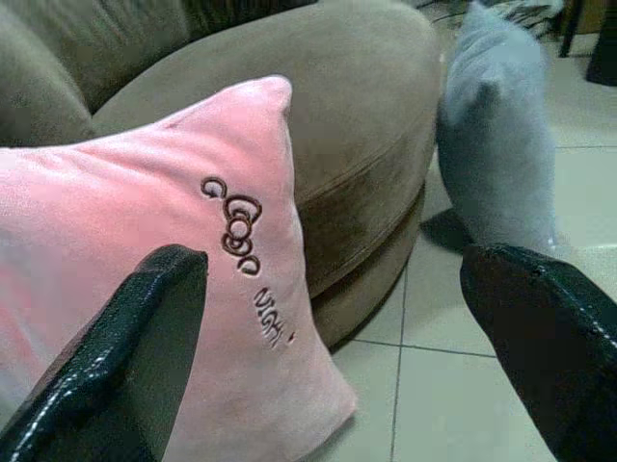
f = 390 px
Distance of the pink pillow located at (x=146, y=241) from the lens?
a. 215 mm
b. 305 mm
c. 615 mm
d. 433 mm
a.
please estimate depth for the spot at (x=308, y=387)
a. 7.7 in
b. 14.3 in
b.
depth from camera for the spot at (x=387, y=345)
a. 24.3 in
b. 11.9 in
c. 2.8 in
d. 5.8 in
a.
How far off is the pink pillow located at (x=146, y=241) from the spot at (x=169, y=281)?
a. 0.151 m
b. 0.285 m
a.
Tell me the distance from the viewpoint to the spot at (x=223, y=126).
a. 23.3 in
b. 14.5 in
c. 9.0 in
c.
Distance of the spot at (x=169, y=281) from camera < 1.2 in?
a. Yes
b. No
b.
